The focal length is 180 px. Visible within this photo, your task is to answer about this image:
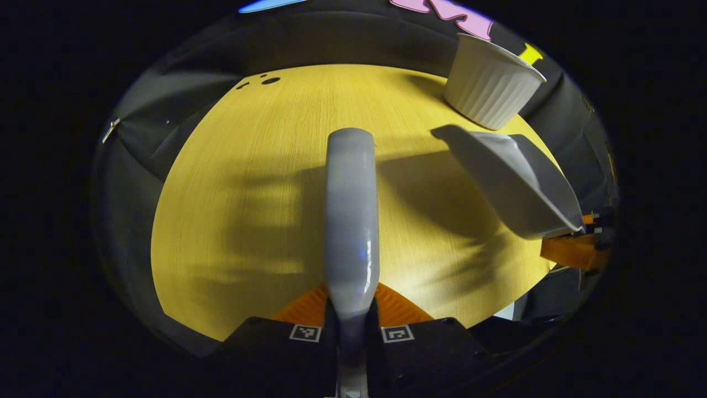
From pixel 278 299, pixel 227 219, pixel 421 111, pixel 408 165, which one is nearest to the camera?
pixel 278 299

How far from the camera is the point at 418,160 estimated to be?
214mm

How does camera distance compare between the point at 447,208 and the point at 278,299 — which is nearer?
the point at 278,299

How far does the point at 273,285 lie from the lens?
143 millimetres

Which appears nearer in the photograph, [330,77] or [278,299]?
[278,299]

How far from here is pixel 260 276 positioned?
0.145 metres

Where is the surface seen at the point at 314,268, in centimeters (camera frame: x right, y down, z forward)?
(-3.6, 7.2, 15.4)

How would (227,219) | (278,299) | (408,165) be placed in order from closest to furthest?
(278,299), (227,219), (408,165)

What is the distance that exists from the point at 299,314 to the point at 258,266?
0.091 metres

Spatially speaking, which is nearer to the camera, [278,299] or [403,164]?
[278,299]

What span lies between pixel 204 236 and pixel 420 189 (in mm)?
271

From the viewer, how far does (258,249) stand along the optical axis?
6.16 inches

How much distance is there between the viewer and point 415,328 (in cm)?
6.3

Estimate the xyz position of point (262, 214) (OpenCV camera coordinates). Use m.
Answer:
(-0.097, 0.014, 0.172)

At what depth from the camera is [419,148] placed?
0.730 ft

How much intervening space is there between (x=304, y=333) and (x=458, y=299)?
0.166 metres

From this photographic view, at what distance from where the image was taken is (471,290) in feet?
0.469

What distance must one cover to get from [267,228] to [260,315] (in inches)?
4.29

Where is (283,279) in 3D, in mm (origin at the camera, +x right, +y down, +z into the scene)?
(-67, 85, 146)

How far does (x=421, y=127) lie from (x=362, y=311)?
0.928 feet

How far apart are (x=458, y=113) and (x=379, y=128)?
223 millimetres

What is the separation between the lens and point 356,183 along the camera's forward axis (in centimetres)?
11.9

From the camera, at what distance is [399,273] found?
154 mm
